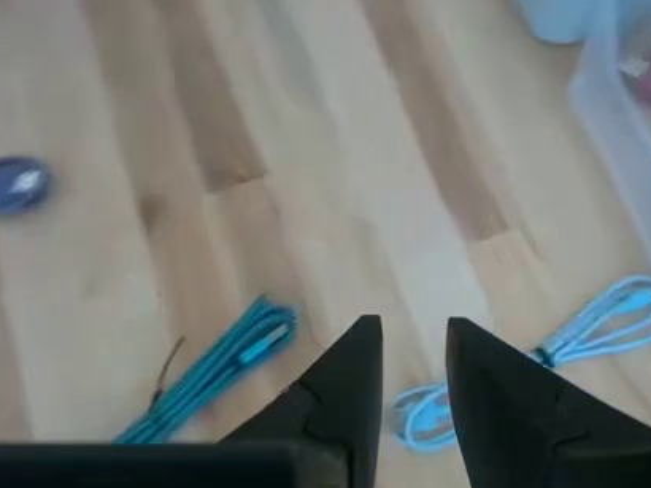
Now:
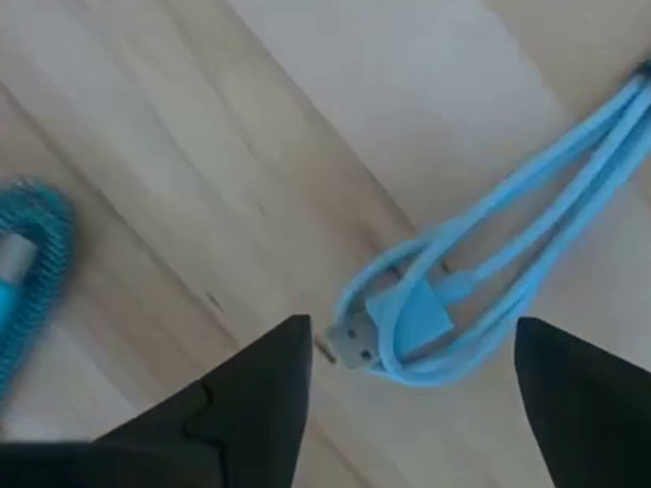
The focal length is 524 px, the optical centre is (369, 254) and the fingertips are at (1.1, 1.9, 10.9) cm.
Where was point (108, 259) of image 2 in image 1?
[306, 344]
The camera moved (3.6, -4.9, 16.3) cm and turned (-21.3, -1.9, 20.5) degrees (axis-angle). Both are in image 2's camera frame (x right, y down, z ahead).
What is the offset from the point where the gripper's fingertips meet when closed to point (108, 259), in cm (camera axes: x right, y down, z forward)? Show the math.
Same point in image 1: (306, 344)
Lens distortion: small
Corrected for the turn = (306, 344) rotated by (21.3, 1.9, -20.5) degrees = (324, 164)
Shift in x = 324 - 108 = 216 px
Pixels from centre = 324 - 369 = -45 px
Depth = (focal length * move right - pixels from centre * move ahead) / shift = (524 * 3.6 - (-45) * 16.3) / 216 = (1886.4 - (-733.5)) / 216 = 2619.9 / 216 = 12.1 cm
Right of the camera = (x - centre x) * depth / focal length = (108 - 369) * 12.1 / 524 = -6.0 cm
Down from the camera = (y - centre y) * depth / focal length = (259 - 254) * 12.1 / 524 = 0.1 cm
Offset = (right, down, depth) - fingertips = (-6.0, 0.1, 12.1) - (1.1, 1.9, 10.9) = (-7.1, -1.8, 1.2) cm
Would the fingertips close on that exact spot? no
